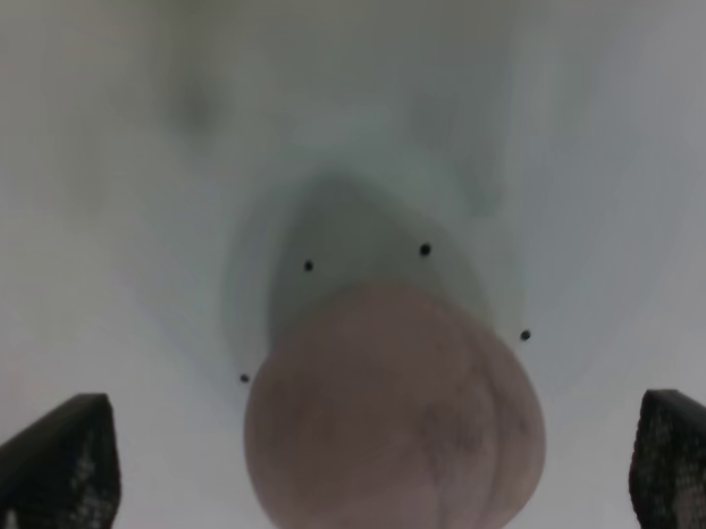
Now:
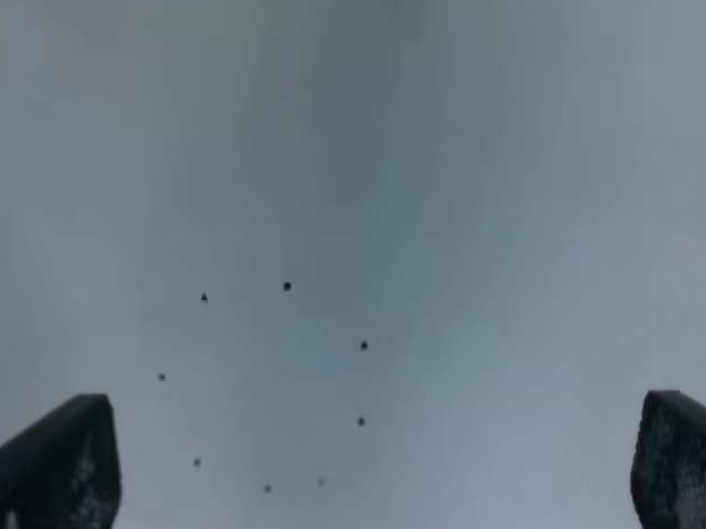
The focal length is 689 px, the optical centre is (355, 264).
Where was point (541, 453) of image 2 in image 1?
out of view
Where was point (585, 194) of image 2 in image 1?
out of view
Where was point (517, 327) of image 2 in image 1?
out of view
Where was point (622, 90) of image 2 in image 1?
out of view
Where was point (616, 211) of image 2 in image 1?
out of view
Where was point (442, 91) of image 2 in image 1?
out of view
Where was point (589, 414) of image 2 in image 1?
out of view
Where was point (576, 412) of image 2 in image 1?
out of view
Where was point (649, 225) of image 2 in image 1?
out of view
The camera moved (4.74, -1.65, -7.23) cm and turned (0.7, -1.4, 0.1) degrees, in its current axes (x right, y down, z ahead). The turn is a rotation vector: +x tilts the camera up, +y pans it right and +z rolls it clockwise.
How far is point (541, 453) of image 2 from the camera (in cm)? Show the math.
Same point in image 1: out of view, so can't triangulate
Depth: about 22.7 cm
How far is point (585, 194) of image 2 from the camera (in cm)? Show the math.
Same point in image 1: out of view, so can't triangulate
Depth: about 21.1 cm
